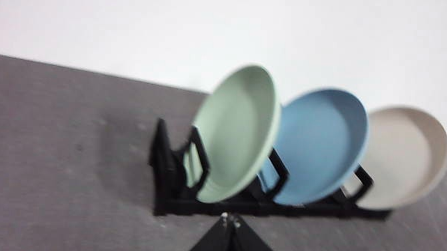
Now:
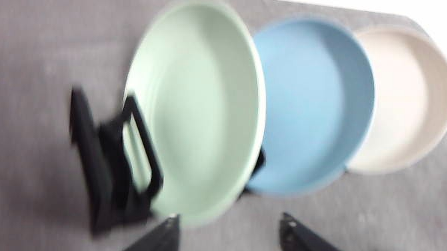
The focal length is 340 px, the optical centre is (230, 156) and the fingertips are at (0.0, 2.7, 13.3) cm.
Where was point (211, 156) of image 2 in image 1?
[242, 162]
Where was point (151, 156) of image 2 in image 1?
[203, 156]
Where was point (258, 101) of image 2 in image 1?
[273, 116]
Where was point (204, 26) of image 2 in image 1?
[248, 81]
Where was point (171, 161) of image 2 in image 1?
[216, 169]
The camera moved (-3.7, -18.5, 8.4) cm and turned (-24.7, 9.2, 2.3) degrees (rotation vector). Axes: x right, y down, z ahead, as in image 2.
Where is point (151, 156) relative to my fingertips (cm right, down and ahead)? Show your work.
In image 1: (203, 156)
Lens distortion: small
With the camera's turn undone = (203, 156) rotated by (24.7, -9.2, -2.3) degrees = (137, 0)
Shift in y = 0 - 156 = -156 px
Pixels from centre = 0 - 156 = -156 px
Depth = (focal length * move down - pixels from centre * move ahead) / shift = (340 * (-18.5) - (-156) * 8.4) / (-156) = (-6290 - (-1310.4)) / (-156) = -4979.6 / (-156) = 31.9 cm
Right of the camera = (x - centre x) * depth / focal length = (151 - 230) * 31.9 / 340 = -7.4 cm
Down from the camera = (y - centre y) * depth / focal length = (156 - 156) * 31.9 / 340 = 0.0 cm
From the fingertips = (right, down, depth) - fingertips = (-7.4, 0.0, 31.9) - (0.0, 2.7, 13.3) = (-7.4, -2.7, 18.6) cm
Between the fingers? no
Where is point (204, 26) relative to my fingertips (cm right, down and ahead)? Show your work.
In image 1: (248, 81)
Lens distortion: small
With the camera's turn undone = (248, 81) rotated by (24.7, -9.2, -2.3) degrees = (183, -103)
Shift in y = -103 - 26 = -129 px
Pixels from centre = -103 - 156 = -259 px
Depth = (focal length * move down - pixels from centre * move ahead) / shift = (340 * (-18.5) - (-259) * 8.4) / (-129) = (-6290 - (-2175.6)) / (-129) = -4114.4 / (-129) = 31.9 cm
Right of the camera = (x - centre x) * depth / focal length = (204 - 230) * 31.9 / 340 = -2.4 cm
Down from the camera = (y - centre y) * depth / focal length = (26 - 156) * 31.9 / 340 = -12.2 cm
From the fingertips = (right, down, depth) - fingertips = (-2.4, -12.2, 31.9) - (0.0, 2.7, 13.3) = (-2.4, -14.9, 18.6) cm
Between the fingers? no
